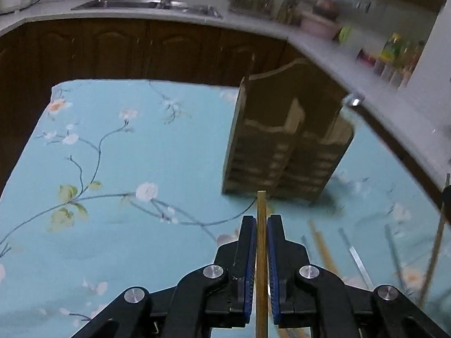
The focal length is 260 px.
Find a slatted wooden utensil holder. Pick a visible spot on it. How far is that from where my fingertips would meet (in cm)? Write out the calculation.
Where the fingertips would meet: at (257, 224), depth ≈ 13.1 cm
Slatted wooden utensil holder: at (290, 139), depth ≈ 30.2 cm
Forward = object depth - fingertip depth = 30.2 - 13.1 = 17.1 cm
Right of the fingertips ≈ 3.8 cm
Down from the fingertips ≈ -5.7 cm
Total distance = √(forward² + right² + down²) = √(17.1² + 3.8² + (-5.7)²) = 18.4 cm
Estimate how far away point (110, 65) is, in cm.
107.7
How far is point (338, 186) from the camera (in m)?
0.435
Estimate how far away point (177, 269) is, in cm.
24.6
